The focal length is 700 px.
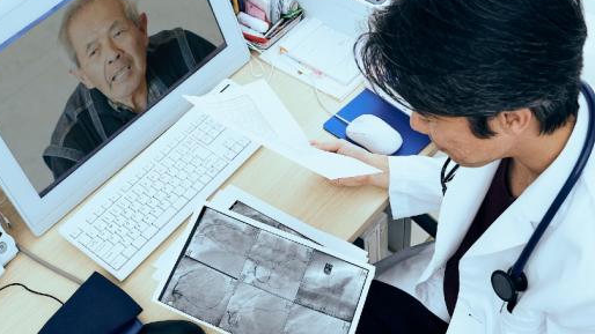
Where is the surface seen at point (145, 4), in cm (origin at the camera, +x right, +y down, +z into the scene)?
(-28, -30, 128)

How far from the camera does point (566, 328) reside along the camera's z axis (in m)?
1.05

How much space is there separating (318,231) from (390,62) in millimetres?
415

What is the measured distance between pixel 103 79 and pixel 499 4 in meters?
0.71

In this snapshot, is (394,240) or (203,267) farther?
(394,240)

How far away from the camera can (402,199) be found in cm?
135

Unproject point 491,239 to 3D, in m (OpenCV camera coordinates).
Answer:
(0.32, 0.12, 1.16)

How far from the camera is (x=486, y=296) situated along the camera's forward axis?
1.23 m

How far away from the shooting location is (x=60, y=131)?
122 cm

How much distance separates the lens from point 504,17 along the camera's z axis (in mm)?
867

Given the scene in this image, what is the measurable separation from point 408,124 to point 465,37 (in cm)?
55

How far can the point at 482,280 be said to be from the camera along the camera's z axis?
1.22m

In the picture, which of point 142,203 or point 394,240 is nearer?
point 142,203

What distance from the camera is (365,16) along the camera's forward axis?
1471 millimetres

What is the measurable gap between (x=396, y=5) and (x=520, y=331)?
1.86 feet

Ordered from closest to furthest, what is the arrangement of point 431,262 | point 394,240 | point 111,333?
point 111,333, point 431,262, point 394,240

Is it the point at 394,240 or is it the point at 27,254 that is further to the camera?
the point at 394,240

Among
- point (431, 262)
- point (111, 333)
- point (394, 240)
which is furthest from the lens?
point (394, 240)

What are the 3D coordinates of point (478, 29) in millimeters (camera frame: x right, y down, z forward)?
(221, -168, 871)

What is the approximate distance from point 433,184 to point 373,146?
0.14m

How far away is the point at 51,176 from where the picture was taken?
1.24 m

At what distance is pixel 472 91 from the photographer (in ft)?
2.98

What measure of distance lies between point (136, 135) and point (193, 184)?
0.15 meters
